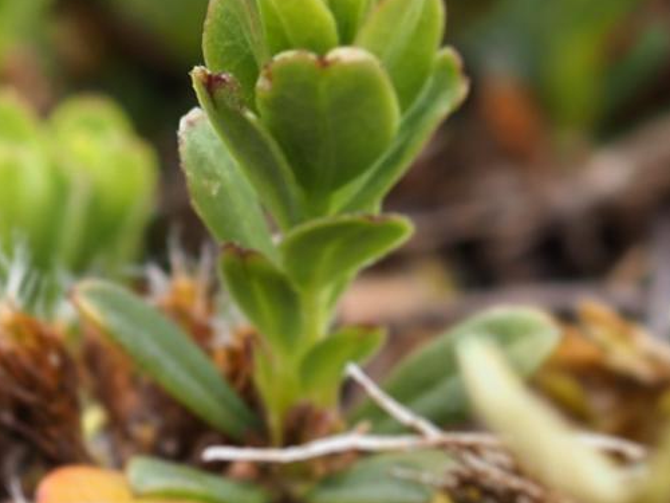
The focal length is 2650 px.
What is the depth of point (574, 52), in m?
0.197
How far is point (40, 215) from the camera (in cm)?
15.2
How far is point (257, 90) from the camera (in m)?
0.128
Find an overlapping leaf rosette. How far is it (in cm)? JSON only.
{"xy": [315, 124], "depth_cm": 12.9}
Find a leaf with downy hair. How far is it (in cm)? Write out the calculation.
Location: (442, 364)
Opposite edges: (355, 420), (548, 319)
Apparent span = √((548 - 355)² + (420 - 319)²) = 218 px
Actual span ≈ 1.2 cm
Depth = focal length · actual span / apparent span = 2650 · 1.2 / 218 = 14.6 cm
